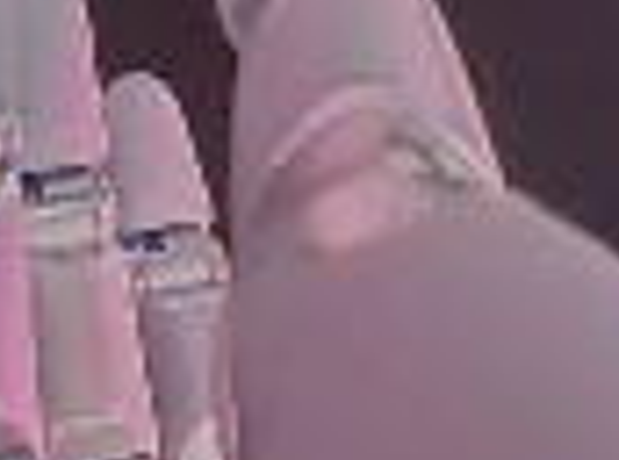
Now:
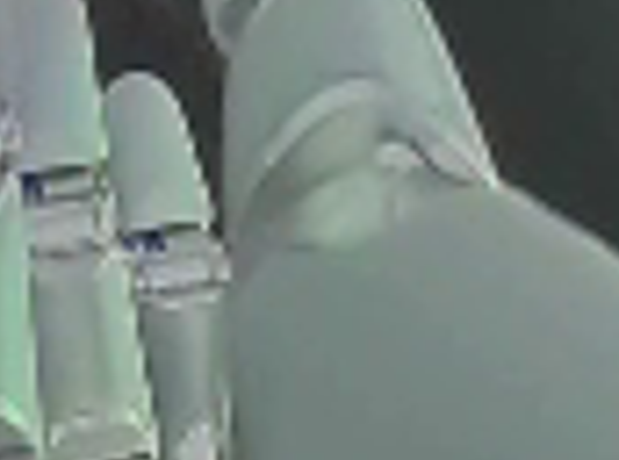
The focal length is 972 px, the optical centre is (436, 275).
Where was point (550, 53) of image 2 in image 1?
[586, 18]
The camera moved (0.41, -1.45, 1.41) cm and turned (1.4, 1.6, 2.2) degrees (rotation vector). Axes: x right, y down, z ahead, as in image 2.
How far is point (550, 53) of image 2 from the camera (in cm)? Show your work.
Same point in image 1: (586, 18)
Lens distortion: too large to triangulate
Depth by eye ≈ 123.5 cm
